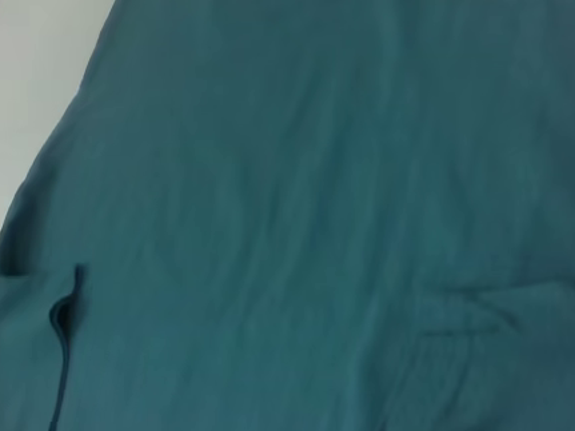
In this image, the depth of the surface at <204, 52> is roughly 581 millimetres.
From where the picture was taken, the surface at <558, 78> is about 371 millimetres away.
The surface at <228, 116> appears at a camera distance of 522 millimetres.
